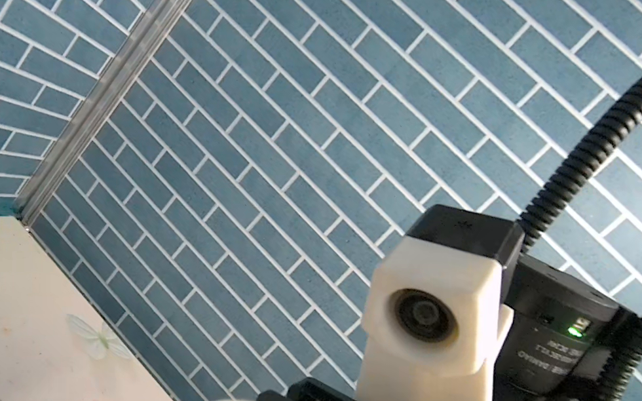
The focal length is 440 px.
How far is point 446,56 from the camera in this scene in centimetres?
68.6

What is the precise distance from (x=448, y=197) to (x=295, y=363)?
1.066ft

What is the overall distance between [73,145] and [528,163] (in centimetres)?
68.4

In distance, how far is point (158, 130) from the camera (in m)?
0.706

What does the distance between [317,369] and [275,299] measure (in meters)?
0.123

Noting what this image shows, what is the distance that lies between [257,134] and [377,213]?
0.707 ft

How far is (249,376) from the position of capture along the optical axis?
2.269 feet

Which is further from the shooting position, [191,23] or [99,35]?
[191,23]

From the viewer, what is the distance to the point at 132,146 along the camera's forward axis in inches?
27.87

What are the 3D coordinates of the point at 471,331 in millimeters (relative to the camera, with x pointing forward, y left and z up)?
(132, -40, -35)

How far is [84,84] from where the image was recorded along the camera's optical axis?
656 millimetres

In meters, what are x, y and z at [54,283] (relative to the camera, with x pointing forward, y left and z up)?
(0.603, 0.414, -0.118)

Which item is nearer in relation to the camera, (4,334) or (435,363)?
(435,363)

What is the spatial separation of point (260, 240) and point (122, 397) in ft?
0.985

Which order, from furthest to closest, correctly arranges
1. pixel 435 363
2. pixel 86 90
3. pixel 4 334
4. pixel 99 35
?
1. pixel 86 90
2. pixel 99 35
3. pixel 4 334
4. pixel 435 363

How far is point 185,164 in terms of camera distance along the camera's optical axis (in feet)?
2.305

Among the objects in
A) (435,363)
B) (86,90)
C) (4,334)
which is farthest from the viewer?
(86,90)

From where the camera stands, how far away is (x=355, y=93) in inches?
27.22

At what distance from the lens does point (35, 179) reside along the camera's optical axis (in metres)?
0.690

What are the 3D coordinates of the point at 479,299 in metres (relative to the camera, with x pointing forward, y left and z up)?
(0.128, -0.041, -0.026)

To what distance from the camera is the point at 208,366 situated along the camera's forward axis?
696mm

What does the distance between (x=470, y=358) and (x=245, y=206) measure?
1.919ft

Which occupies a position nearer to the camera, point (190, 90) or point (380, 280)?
point (380, 280)
